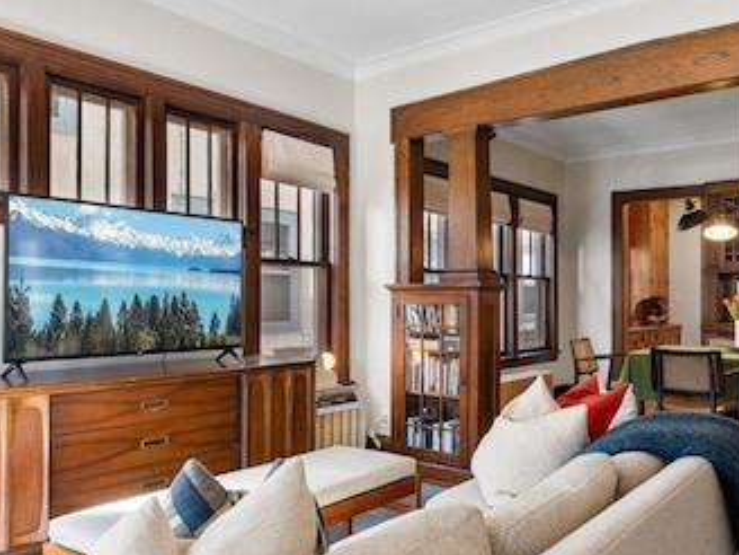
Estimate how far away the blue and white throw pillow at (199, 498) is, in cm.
153.5
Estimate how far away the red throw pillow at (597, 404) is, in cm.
273.6
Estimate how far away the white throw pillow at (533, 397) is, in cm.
279.1
